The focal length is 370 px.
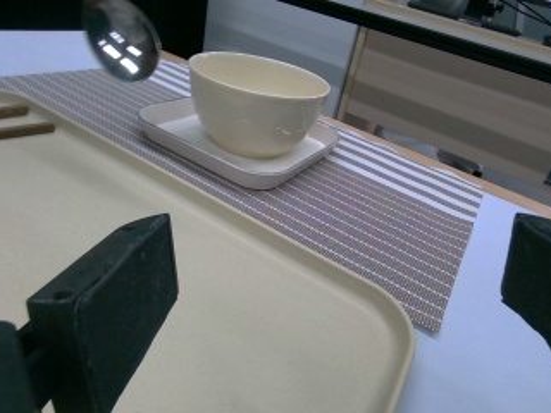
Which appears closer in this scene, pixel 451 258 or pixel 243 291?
pixel 243 291

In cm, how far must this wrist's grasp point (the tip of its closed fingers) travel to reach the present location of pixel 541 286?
5.4

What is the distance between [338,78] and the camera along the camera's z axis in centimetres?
145.2

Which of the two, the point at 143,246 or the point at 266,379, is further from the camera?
the point at 266,379

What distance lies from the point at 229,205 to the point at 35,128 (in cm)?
16.2

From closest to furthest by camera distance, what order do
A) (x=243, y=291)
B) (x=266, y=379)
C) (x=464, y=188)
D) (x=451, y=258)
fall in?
(x=266, y=379), (x=243, y=291), (x=451, y=258), (x=464, y=188)

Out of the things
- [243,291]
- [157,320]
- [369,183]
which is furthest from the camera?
[369,183]

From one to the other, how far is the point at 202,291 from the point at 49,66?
1.245 feet

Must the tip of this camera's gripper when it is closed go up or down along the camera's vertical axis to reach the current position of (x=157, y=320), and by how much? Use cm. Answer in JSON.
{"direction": "down", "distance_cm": 1.8}

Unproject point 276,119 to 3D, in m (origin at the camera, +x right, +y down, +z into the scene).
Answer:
(0.001, -0.067, 0.289)

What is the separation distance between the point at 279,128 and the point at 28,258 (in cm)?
18.4

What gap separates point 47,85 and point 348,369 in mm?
390

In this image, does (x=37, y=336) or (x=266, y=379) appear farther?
(x=266, y=379)

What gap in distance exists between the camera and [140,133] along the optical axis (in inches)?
13.24

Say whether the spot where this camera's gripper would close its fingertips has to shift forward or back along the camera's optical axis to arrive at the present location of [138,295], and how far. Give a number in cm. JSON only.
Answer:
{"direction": "back", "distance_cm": 3.0}

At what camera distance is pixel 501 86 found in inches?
45.44

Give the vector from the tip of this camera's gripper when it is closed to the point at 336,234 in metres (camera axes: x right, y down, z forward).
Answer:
(0.025, 0.012, 0.149)

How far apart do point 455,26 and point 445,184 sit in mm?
964

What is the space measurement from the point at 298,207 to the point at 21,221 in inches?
6.69

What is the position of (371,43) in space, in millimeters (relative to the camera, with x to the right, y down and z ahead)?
(353, -598, 1344)

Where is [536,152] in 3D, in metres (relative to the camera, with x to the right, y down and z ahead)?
(0.870, -0.181, 1.169)

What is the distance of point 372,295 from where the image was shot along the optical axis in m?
0.201

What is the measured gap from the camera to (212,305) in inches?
7.42

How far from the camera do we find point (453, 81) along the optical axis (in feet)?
4.042

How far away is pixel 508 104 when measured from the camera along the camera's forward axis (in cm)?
116.2

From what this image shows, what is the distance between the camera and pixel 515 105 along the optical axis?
1.152 meters

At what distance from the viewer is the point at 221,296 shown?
7.61 inches
